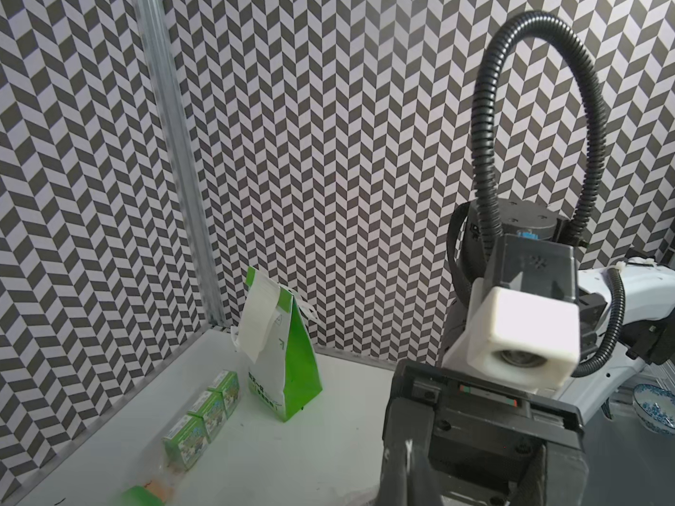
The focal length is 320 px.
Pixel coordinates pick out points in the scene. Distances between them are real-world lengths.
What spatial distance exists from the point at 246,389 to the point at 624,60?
2.833 feet

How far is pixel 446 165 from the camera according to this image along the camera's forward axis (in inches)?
23.15

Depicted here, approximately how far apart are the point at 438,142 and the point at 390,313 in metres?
0.371

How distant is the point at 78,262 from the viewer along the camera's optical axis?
593mm

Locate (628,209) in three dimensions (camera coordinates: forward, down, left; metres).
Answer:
(0.501, -0.077, -0.523)

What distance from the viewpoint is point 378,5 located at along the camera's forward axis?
21.02 inches

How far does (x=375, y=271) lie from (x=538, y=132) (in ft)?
1.318

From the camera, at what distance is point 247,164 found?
27.84 inches

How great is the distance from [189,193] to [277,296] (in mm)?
345

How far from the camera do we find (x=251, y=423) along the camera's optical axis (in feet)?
2.059

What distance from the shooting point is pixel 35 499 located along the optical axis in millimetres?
538

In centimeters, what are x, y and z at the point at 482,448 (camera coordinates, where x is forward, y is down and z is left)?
(14.6, 9.3, -7.3)

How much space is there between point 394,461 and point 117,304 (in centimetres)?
71.1

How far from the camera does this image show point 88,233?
1.977ft

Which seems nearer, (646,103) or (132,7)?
(646,103)

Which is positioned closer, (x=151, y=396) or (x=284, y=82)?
(x=284, y=82)

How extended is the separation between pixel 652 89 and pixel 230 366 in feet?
3.008

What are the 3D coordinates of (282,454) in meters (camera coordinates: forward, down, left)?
(0.571, 0.336, 0.093)

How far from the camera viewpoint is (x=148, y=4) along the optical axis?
615mm

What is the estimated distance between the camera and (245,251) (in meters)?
0.794

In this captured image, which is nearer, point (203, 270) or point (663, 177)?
point (663, 177)
